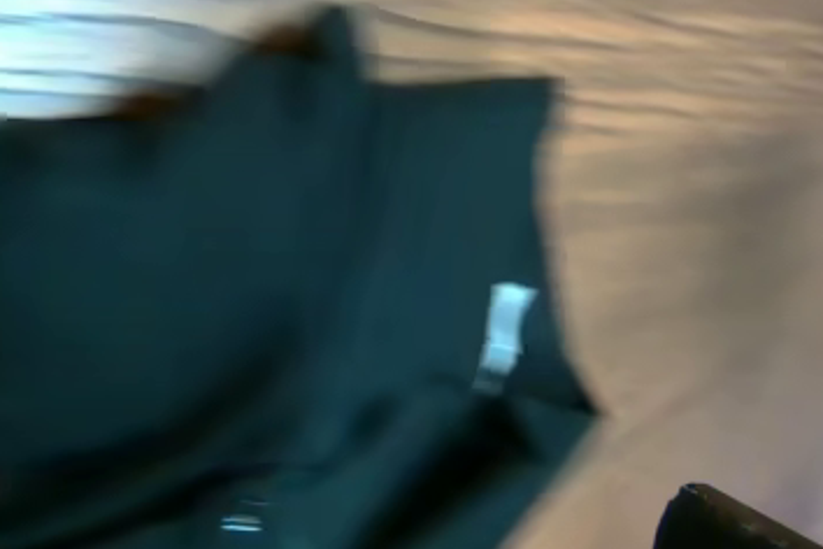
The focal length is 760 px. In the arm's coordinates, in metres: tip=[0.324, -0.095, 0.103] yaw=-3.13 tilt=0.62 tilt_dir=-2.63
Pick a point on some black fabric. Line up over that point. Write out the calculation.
Black fabric: at (105, 378)
Where the gripper would land: (97, 341)
Error right in the image ≈ 0.001 m
Error up in the image ≈ -0.008 m
Image right, in the arm's axes = (cos(yaw), sin(yaw)) = (cos(-3.13), sin(-3.13)) = (-1.000, -0.012)
Image up, in the arm's axes = (-sin(yaw), cos(yaw)) = (0.012, -1.000)
Move = error right * image right + error up * image up = 0.001 * (-1.000, -0.012) + (-0.008) * (0.012, -1.000) = (-0.001, 0.008) m
Goal = tip + move = (0.324, -0.095) + (-0.001, 0.008) = (0.323, -0.087) m
Length of the move = sqrt((-0.001)^2 + 0.008^2) = 0.008 m
Lined up before moving (within 0.02 m)? 0.008 < 0.02, so yes
